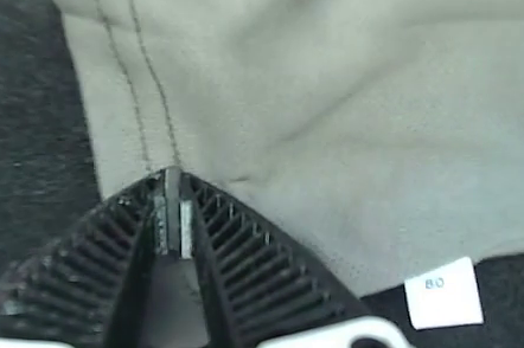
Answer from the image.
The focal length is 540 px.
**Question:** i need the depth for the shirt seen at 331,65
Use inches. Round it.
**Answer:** 6

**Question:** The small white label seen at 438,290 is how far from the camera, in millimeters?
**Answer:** 163

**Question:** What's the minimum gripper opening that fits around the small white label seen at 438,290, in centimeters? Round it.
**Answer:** 2

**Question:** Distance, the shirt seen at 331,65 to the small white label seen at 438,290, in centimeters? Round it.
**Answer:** 8

